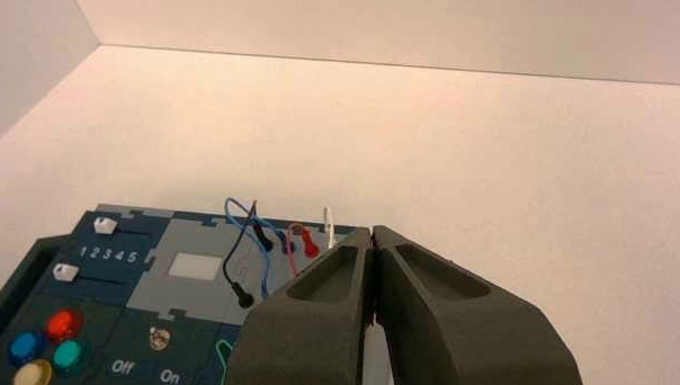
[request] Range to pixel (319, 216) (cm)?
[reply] 58.3 centimetres.
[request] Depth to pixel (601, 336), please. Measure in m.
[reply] 0.440 metres.
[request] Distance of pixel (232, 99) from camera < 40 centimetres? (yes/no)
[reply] No.
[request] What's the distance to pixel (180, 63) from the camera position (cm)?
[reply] 86.3 centimetres.
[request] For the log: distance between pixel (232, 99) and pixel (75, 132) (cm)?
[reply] 26.8 centimetres.
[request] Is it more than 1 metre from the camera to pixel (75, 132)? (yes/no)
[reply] No.
